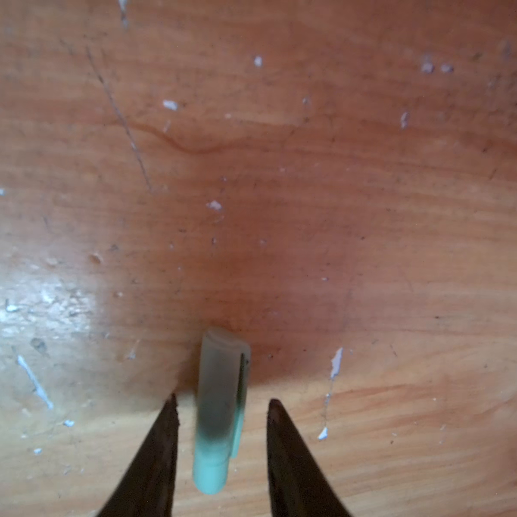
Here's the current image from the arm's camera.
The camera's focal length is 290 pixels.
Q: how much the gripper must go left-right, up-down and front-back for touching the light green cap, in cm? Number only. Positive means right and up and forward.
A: +0.0, +0.6, -0.1
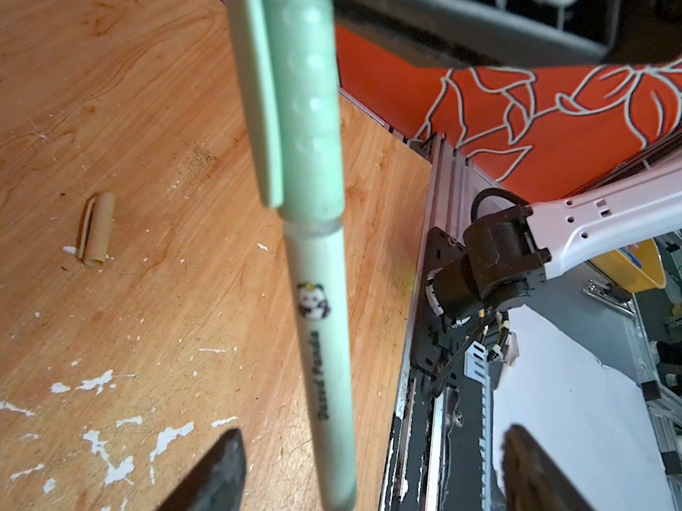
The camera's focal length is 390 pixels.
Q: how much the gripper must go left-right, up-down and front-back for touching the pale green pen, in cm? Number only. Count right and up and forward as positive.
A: -1.0, +3.2, +0.0
